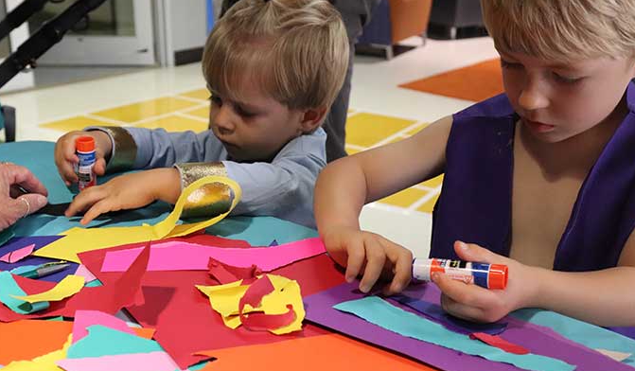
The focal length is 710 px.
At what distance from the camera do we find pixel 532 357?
589mm

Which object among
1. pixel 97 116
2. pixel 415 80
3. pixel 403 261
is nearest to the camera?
pixel 403 261

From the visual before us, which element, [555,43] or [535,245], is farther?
[535,245]

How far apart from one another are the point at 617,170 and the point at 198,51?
4.10 m

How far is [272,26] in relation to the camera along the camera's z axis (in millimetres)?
1077

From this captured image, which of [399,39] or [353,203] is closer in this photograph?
[353,203]

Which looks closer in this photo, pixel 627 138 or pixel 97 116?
pixel 627 138

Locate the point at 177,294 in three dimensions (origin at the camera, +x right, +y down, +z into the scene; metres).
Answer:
(-0.14, 0.11, 0.69)

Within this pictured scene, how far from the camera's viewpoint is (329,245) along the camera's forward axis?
0.78 meters

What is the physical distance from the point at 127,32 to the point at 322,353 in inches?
170

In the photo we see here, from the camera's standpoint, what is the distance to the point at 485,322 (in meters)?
0.64

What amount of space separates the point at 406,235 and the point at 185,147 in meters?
1.00

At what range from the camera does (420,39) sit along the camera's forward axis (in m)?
5.96

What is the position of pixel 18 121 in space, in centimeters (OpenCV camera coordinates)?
(-135, -29, 317)

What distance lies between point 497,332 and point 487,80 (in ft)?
12.7

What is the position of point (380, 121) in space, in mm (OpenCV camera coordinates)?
(293, -296, 3291)

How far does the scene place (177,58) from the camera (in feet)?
14.9

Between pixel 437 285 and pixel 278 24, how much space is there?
0.58 meters

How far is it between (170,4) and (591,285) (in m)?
4.07

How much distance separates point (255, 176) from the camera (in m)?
0.96

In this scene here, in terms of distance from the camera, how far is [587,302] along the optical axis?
71cm

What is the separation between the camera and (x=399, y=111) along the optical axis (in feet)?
11.5

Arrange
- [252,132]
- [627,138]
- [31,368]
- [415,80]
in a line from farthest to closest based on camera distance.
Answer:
[415,80], [252,132], [627,138], [31,368]
